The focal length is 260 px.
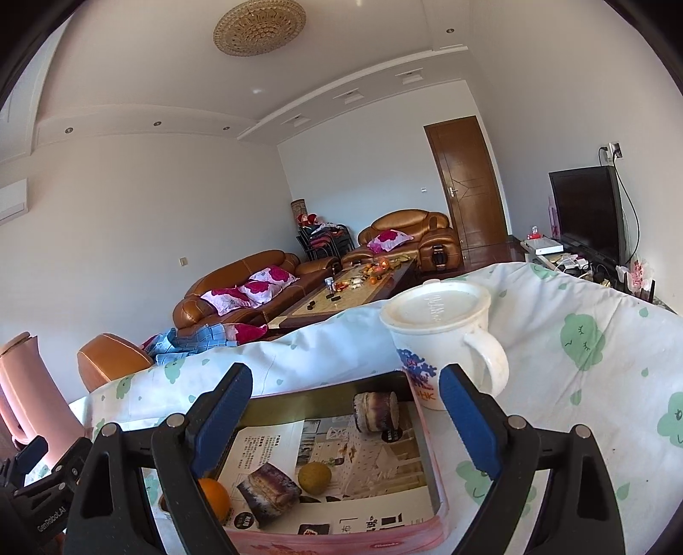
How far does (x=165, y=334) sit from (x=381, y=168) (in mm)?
3844

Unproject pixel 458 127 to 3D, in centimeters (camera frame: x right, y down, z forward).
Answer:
(179.2, -262.8, 322.9)

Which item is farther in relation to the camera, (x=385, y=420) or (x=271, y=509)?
(x=385, y=420)

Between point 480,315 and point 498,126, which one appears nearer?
point 480,315

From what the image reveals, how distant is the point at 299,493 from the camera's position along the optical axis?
0.14 m

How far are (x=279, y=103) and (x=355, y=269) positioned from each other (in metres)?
2.71

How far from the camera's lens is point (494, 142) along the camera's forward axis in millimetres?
2920

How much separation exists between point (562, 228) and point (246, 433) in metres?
1.98

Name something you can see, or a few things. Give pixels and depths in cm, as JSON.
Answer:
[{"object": "yellowish fruit", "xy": [314, 477], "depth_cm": 15.7}, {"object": "white mug", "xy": [443, 337], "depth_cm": 17.9}]

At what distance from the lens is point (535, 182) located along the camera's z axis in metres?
2.06

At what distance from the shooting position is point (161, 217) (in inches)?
91.69

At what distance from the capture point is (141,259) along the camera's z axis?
6.822 feet

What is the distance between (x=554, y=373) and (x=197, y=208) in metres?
3.51

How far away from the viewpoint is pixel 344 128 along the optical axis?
383.5 centimetres

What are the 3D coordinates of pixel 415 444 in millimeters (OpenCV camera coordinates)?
(58, 122, 183)

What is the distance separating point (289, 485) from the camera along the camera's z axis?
0.14 metres

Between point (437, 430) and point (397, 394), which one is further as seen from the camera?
point (397, 394)

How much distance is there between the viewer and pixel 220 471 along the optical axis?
0.19 metres
